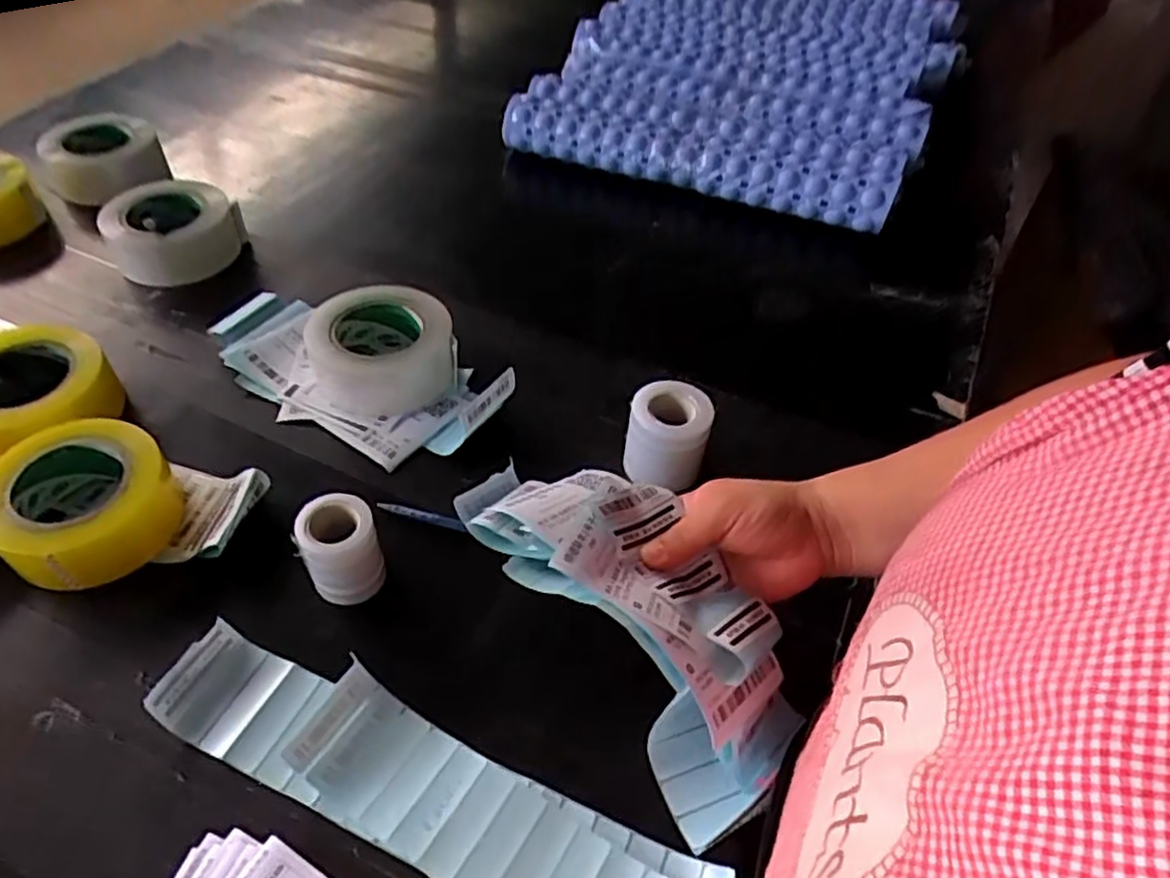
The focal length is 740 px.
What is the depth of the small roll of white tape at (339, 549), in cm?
50.8
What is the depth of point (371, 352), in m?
0.617
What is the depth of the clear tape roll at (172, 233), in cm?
76.2
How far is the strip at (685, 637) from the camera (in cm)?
45.2
